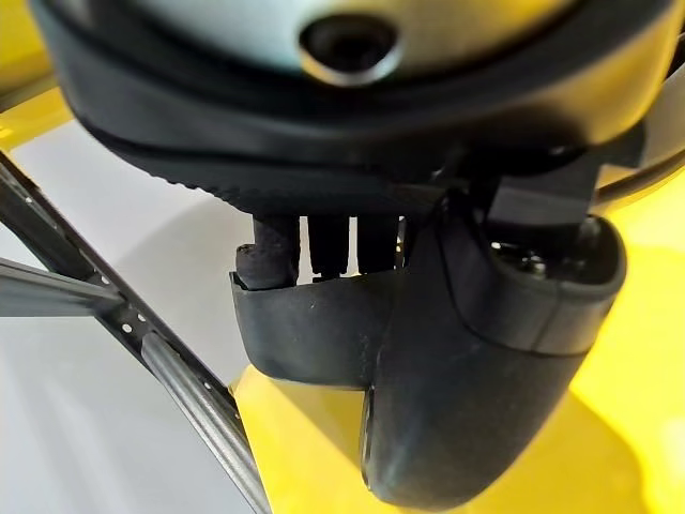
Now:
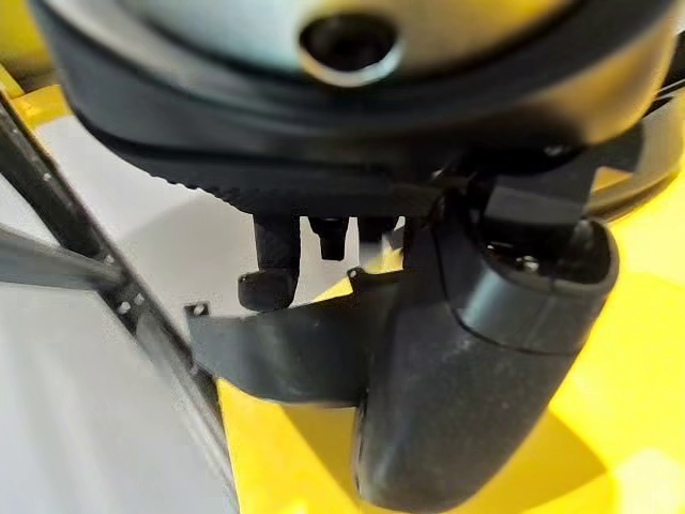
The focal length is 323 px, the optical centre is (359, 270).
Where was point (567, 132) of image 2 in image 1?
on the gripper
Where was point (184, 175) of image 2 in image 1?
on the gripper
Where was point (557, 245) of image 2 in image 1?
on the gripper
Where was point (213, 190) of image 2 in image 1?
on the gripper
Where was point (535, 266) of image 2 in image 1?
on the gripper
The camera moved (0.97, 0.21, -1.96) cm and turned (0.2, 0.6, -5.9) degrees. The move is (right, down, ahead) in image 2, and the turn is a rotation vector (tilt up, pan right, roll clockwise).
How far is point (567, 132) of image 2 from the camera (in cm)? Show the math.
Same point in image 1: it moves with the camera, so can't triangulate
Depth by eye ≈ 5.1 cm
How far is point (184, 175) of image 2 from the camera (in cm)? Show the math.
Same point in image 1: it moves with the camera, so can't triangulate
Depth by eye ≈ 6.2 cm
